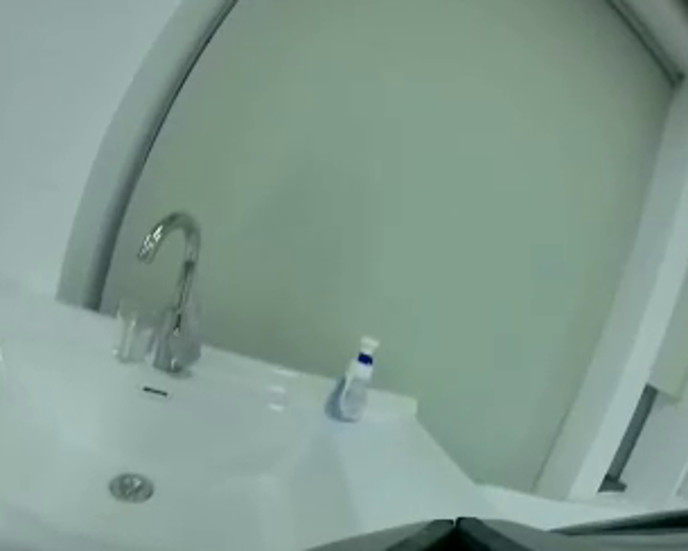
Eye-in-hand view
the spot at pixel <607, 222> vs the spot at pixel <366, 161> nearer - The spot at pixel <366, 161>
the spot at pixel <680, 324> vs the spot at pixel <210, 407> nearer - The spot at pixel <210, 407>
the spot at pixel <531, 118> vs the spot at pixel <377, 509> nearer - The spot at pixel <377, 509>
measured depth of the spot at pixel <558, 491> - 0.931 meters
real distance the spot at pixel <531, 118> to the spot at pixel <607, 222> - 0.483 meters
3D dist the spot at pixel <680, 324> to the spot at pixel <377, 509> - 1.837 meters
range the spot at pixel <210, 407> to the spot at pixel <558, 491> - 1.240 meters
